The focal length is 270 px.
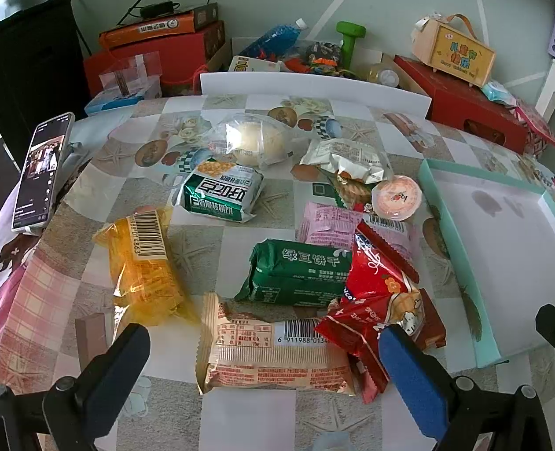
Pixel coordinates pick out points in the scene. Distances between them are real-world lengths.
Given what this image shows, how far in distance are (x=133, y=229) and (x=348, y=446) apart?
0.21 metres

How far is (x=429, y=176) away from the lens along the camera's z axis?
0.26m

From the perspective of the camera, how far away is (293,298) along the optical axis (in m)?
0.18

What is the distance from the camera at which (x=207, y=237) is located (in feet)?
0.74

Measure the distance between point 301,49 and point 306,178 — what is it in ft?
1.61

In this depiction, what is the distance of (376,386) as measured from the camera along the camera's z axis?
0.446 feet

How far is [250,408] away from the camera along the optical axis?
0.478 feet

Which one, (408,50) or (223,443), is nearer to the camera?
(223,443)

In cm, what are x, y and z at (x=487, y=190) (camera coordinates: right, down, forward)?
(30.0, -5.7, 29.8)

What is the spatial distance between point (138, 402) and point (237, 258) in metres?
0.14

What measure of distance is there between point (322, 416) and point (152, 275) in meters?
0.14

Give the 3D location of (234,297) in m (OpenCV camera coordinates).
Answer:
(-0.032, 0.053, 0.194)

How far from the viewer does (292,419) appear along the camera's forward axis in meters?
0.14

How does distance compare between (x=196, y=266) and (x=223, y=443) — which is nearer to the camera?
(x=223, y=443)

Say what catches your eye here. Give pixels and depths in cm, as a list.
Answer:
- white board (308, 87): 40.4 cm
- phone (42, 166): 23.6 cm
- green-white pack (220, 193): 22.4 cm
- pink pack (335, 224): 20.0 cm
- yellow pack (145, 263): 15.7 cm
- dark green pack (299, 272): 16.4 cm

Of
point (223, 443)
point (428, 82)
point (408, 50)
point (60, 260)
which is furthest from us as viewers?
point (408, 50)

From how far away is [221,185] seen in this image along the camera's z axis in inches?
9.05

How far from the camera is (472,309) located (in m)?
0.18
